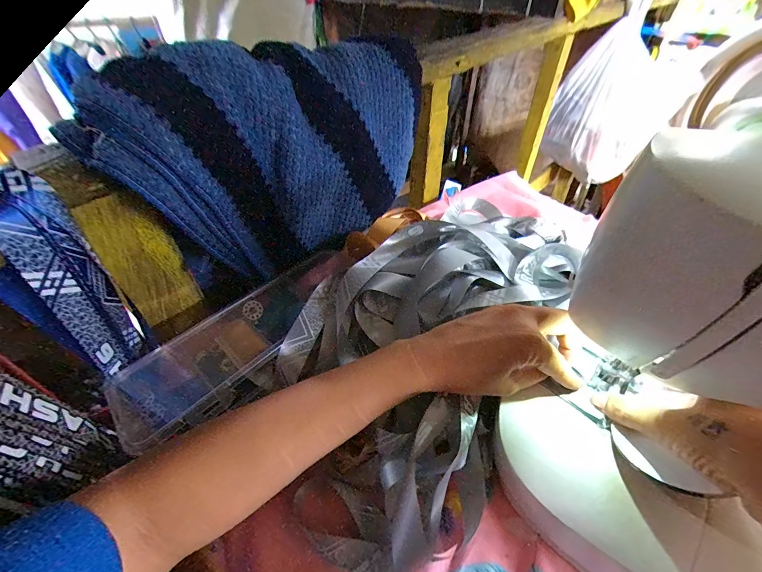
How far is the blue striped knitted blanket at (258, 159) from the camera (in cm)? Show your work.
Endpoints: (50, 131), (415, 126)
Real span ≈ 37.8 cm
Apparent span = √((415 − 50)² + (131 − 126)²) = 365 px
Focal length ≈ 330 px
Depth = focal length × real span ÷ apparent span = 330 × 37.8 ÷ 365 = 34.2 cm
